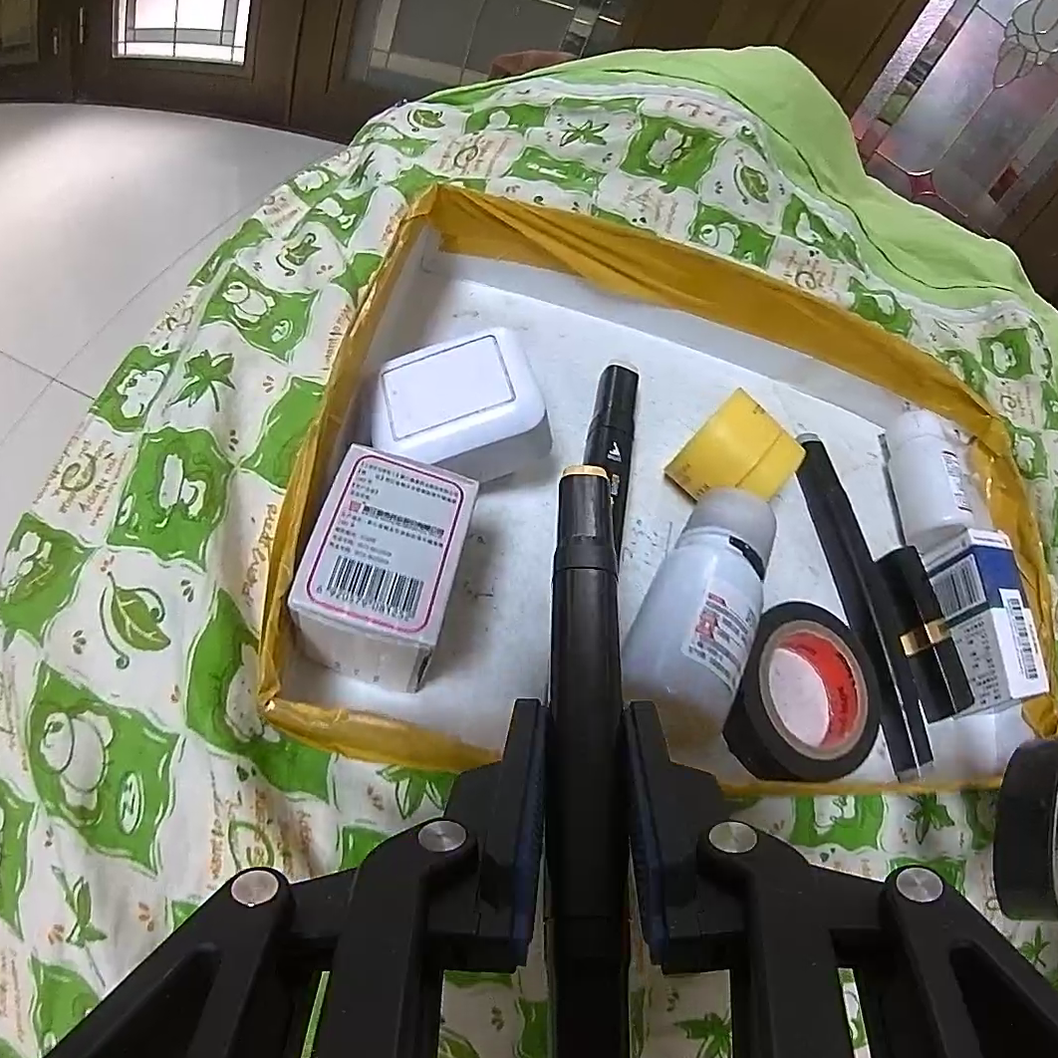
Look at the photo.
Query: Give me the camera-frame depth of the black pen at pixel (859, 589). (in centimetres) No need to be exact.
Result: 22 cm, roughly.
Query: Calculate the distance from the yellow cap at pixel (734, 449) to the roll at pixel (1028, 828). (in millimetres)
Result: That's roughly 147 mm.
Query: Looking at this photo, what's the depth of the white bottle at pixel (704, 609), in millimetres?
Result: I'd estimate 161 mm.
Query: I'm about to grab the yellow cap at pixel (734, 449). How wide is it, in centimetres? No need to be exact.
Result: About 3 cm, judging by the image.
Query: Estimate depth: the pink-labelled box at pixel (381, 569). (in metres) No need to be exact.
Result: The depth is 0.13 m.
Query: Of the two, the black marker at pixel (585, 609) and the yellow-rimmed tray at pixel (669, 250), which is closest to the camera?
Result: That would be the black marker.
